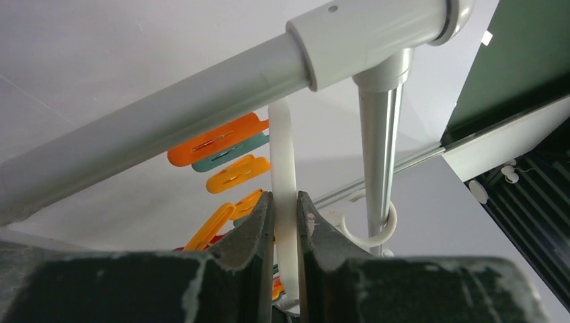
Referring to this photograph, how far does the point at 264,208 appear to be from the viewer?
4.59 inches

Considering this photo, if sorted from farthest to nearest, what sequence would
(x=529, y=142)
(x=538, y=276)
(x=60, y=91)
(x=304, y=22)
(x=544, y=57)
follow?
(x=529, y=142) → (x=544, y=57) → (x=538, y=276) → (x=60, y=91) → (x=304, y=22)

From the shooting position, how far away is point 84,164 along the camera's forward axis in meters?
0.097

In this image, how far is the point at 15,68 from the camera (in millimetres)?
310

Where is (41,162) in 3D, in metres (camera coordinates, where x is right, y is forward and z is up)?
(-0.083, 0.096, 0.000)

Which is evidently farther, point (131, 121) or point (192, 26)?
point (192, 26)

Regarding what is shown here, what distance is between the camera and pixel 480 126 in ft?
4.016

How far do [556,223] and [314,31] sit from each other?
2619 mm

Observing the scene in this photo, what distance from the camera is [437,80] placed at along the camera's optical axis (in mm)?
625

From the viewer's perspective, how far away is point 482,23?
1.739 feet

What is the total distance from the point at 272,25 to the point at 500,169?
7.614 ft

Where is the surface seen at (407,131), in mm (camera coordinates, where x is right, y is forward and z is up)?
(313, 768, 82)

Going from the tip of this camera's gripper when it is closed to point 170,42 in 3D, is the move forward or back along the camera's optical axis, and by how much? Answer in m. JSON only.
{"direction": "forward", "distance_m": 0.203}

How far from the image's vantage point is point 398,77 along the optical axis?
112 mm

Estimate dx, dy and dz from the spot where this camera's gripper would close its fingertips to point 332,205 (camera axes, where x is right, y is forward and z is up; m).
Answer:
(0.134, 0.750, -0.114)

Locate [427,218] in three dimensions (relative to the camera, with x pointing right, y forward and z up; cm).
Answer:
(39.7, 83.1, -16.0)

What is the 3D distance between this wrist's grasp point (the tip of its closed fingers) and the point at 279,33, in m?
0.320

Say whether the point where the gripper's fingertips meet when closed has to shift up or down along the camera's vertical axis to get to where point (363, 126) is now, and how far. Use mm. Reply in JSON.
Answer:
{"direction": "up", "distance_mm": 37}

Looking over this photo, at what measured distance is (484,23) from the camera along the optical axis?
533mm

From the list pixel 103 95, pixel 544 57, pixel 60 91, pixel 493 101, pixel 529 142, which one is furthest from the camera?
pixel 529 142

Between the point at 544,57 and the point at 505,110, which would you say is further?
the point at 505,110

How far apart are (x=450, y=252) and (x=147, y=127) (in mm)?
876

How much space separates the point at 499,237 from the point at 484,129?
0.625 metres

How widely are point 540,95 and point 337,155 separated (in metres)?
1.129

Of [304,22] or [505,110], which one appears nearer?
[304,22]

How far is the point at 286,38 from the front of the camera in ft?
0.314

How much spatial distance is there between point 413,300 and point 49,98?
451 millimetres
